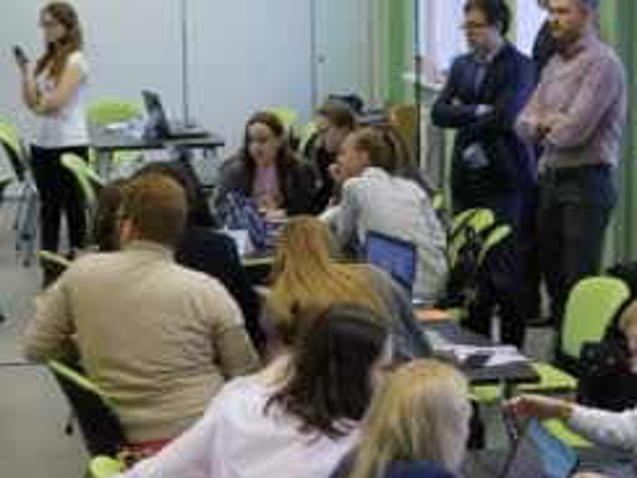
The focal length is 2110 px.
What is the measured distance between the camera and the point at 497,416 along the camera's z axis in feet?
26.2

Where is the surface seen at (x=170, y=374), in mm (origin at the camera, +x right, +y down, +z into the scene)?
(-411, 378, 5879)

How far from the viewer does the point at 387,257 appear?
7058 millimetres

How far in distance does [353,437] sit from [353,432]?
1 centimetres

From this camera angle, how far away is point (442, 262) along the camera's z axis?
25.3ft

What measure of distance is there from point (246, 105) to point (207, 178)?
16.4ft

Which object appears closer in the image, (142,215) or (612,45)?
(142,215)

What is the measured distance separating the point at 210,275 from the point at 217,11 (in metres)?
9.78

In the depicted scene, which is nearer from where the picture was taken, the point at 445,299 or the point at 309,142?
the point at 445,299

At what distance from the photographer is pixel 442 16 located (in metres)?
15.0

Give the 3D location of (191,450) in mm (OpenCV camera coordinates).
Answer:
(-249, 416, 4148)

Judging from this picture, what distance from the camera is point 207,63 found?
16.2 m

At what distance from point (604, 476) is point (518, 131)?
4.72 metres

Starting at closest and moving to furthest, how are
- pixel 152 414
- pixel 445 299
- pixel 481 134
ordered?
pixel 152 414
pixel 445 299
pixel 481 134

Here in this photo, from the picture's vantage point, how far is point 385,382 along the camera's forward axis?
3.78 metres

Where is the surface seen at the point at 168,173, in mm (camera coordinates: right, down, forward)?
(-470, -204, 6620)

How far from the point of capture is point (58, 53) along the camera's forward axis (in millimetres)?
11677

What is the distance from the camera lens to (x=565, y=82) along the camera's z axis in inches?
350

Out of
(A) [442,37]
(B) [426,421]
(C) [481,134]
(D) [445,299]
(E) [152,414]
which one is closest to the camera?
(B) [426,421]

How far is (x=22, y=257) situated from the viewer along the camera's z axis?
1324 cm

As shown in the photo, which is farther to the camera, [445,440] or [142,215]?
[142,215]

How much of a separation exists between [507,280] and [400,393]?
194 inches

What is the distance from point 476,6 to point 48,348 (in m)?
4.34
